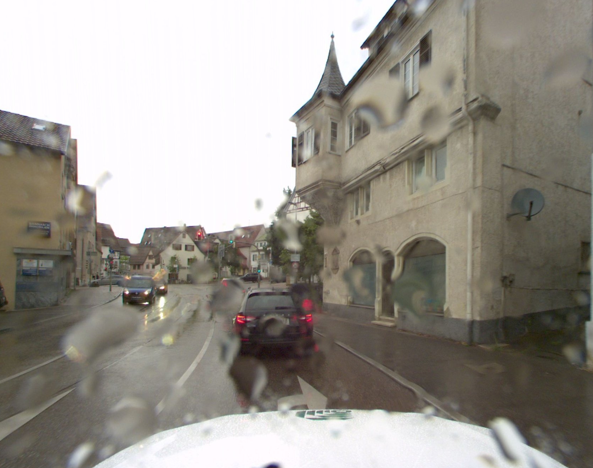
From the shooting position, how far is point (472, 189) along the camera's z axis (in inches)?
321

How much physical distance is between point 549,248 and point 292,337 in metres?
7.69

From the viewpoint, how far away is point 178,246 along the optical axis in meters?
73.6

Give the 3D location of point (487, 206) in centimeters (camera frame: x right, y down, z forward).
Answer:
(452, -62, 796)

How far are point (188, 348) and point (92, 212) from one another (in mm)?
60721

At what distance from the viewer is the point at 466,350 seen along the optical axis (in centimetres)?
705

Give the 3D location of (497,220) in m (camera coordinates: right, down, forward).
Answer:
(4.88, -0.31, 8.08)

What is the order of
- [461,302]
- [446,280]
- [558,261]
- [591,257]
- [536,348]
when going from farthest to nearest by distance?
[558,261]
[446,280]
[461,302]
[536,348]
[591,257]

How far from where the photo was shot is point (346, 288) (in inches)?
565

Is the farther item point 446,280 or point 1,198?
point 1,198

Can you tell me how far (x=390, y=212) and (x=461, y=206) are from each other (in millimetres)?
3179

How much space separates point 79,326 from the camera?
12.2 metres

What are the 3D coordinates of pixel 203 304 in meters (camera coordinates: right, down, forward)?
(-6.10, 4.69, 23.00)

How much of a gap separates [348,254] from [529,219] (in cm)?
708

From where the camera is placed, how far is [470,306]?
25.1 ft

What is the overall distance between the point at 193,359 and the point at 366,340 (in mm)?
4284

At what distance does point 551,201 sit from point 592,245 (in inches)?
188

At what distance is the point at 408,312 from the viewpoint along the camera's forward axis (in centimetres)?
1003

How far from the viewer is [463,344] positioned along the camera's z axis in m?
7.54

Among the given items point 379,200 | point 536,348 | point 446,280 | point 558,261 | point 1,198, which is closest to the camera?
point 536,348

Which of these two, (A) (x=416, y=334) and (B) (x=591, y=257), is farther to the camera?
(A) (x=416, y=334)

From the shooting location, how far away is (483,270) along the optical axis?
302 inches

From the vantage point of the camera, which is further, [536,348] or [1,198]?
[1,198]
